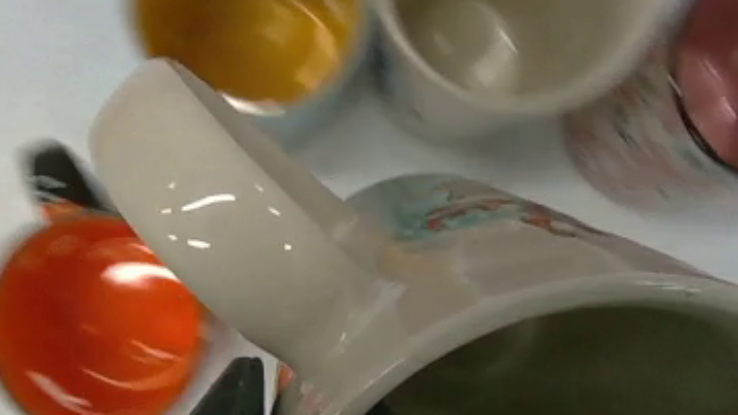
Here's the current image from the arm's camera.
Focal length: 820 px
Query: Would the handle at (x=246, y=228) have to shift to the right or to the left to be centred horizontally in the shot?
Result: right
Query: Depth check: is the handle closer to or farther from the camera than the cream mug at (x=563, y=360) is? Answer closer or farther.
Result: closer
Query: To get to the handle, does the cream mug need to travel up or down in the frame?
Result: up
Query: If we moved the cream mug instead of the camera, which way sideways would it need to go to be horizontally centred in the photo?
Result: left
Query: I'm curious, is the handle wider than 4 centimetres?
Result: Nope
